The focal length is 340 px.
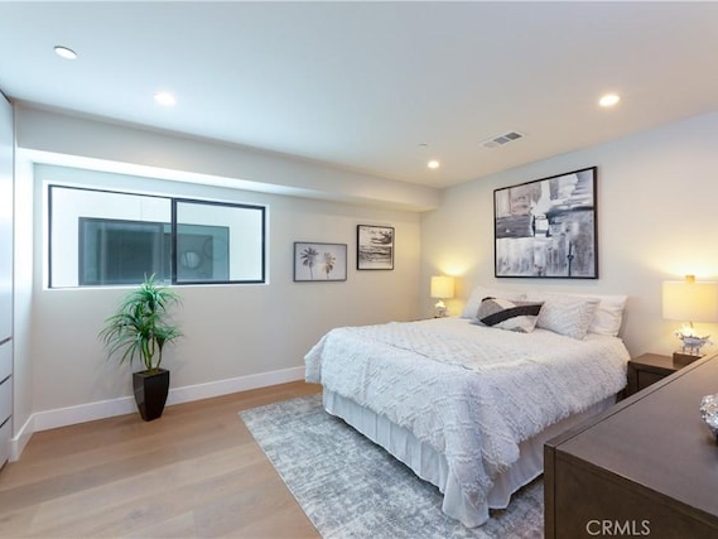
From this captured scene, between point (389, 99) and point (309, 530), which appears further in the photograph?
point (389, 99)

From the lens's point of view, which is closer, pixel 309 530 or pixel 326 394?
pixel 309 530

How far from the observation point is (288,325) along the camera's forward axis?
13.3 ft

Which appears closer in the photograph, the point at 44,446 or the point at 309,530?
the point at 309,530

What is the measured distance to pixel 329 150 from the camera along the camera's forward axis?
3364mm

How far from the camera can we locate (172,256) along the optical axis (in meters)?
3.48

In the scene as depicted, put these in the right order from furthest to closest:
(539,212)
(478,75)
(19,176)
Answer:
(539,212) → (19,176) → (478,75)

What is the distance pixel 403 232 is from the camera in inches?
196

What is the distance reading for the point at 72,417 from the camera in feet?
9.63

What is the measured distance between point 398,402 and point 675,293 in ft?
7.10

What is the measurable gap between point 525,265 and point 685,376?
2.28 meters

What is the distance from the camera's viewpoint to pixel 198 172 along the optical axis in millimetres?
3127

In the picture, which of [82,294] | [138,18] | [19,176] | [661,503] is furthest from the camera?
[82,294]

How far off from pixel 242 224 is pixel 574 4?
11.1 ft

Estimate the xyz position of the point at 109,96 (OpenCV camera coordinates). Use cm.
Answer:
(-167, -116, 233)

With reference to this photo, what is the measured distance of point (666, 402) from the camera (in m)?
1.18

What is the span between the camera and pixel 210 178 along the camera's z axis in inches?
129

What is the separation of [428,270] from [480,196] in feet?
4.26

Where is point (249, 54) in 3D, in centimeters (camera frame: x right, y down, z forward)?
(-60, -117, 188)

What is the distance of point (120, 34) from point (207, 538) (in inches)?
98.6

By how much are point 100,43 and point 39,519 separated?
247 centimetres

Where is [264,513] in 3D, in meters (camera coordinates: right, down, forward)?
(-0.50, 1.30, 1.84)

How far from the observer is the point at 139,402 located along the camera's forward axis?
2.98 m
